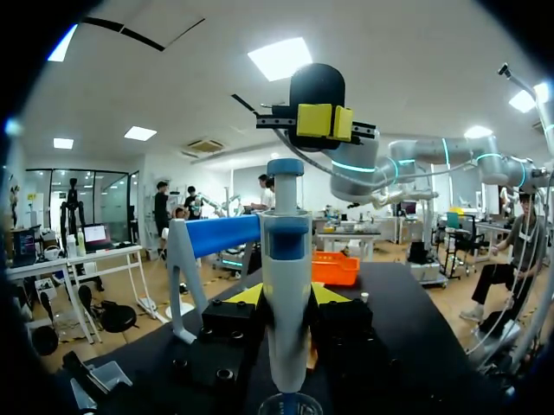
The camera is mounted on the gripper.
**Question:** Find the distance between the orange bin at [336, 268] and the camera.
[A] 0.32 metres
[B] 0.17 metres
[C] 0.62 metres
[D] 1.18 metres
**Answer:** C

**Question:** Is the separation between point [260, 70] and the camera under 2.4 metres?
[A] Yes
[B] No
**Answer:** A

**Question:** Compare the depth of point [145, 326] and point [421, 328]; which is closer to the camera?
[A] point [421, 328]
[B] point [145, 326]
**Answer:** A

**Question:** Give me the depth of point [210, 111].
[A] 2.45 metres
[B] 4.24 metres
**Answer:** A

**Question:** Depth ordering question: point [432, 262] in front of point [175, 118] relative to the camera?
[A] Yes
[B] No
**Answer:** A

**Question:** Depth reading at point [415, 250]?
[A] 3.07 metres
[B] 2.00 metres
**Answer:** B

